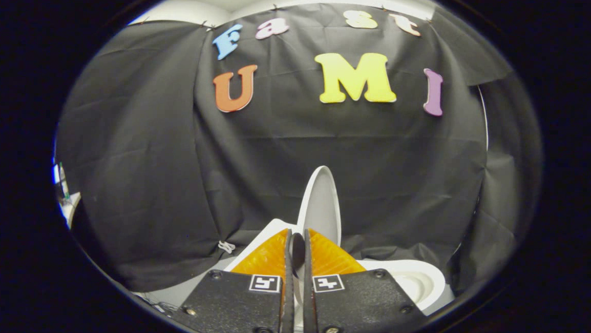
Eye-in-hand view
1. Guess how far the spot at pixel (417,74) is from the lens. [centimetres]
56.8
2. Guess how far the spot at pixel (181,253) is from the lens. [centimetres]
89.3
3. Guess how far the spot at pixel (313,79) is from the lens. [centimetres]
76.3
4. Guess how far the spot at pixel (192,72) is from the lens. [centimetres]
78.2
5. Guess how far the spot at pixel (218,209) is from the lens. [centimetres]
116.3
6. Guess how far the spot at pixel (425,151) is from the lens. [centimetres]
70.8
